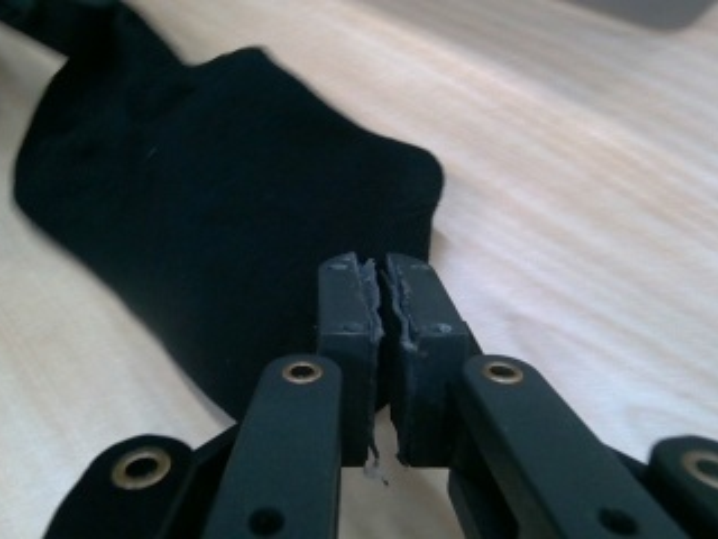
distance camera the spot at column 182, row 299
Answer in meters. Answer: About 0.118 m from the camera.
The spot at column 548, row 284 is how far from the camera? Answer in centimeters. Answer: 12.2 cm.
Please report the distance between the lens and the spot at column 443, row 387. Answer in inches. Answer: 3.0 in.
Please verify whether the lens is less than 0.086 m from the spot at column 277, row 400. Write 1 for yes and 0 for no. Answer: 1
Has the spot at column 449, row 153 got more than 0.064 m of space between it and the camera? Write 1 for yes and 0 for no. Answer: 1
